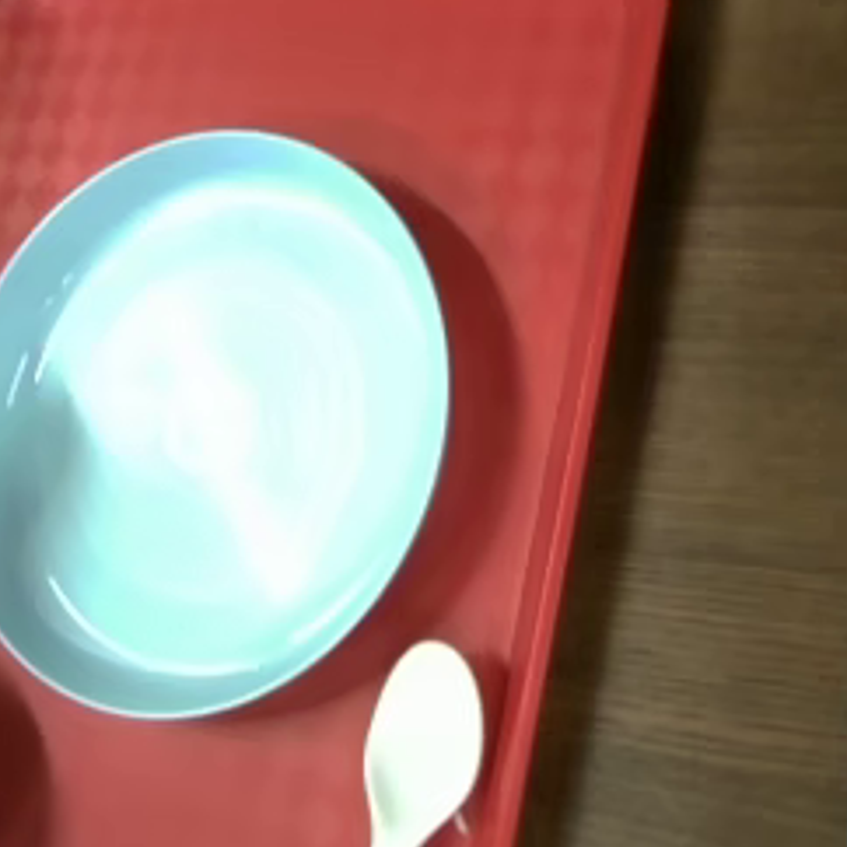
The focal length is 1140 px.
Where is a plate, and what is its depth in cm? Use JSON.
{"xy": [208, 362], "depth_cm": 37.3}
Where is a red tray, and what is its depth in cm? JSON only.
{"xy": [418, 26], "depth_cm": 37.2}
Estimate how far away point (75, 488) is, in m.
0.382
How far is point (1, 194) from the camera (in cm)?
42.8
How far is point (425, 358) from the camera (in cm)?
33.7
